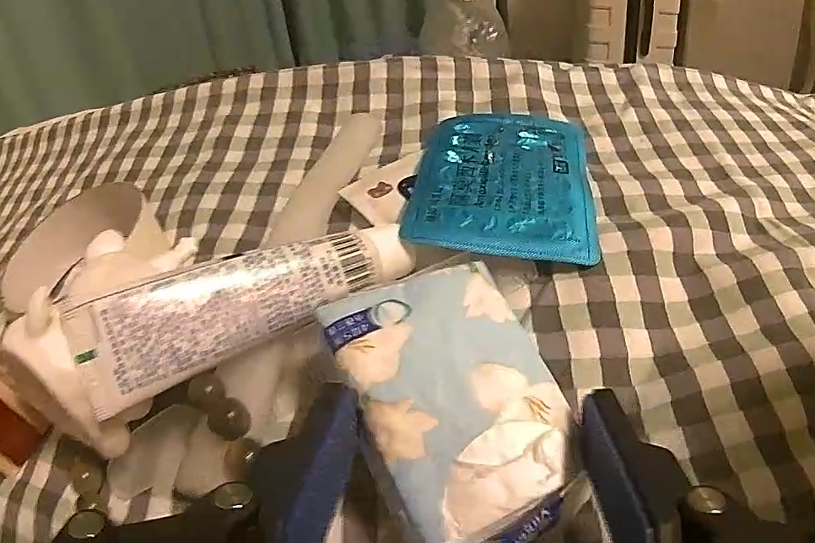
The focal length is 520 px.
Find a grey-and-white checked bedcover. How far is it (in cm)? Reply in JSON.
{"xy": [767, 227], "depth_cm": 18.2}
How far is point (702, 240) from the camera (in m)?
0.180
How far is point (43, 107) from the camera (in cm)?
75.4
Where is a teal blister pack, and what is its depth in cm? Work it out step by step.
Pixel: (500, 185)
Edge pixels: (416, 174), (591, 195)
Size in the image = √((591 − 416)² + (195 − 174)²) = 176 px
Real size ≈ 6.7 cm
Distance from the camera = focal length × real size ÷ size in the image = 520 × 6.7 ÷ 176 = 19.8 cm
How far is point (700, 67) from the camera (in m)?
1.348
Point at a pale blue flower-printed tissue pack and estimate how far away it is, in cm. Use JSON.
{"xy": [467, 417], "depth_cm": 11.5}
